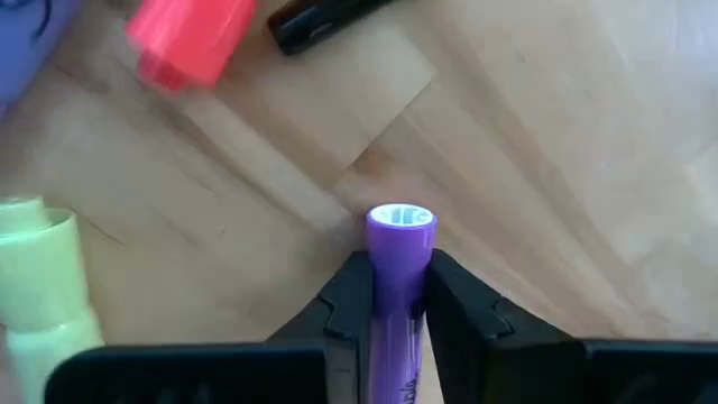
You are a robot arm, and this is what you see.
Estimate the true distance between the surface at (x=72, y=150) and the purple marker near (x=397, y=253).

8.3 cm

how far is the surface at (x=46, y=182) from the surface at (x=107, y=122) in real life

2.1 cm

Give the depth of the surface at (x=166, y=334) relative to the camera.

10.6 cm

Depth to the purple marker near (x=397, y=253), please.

8.9 cm

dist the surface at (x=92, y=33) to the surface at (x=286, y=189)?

5.6 cm

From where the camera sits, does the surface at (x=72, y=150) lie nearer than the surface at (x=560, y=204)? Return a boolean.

True

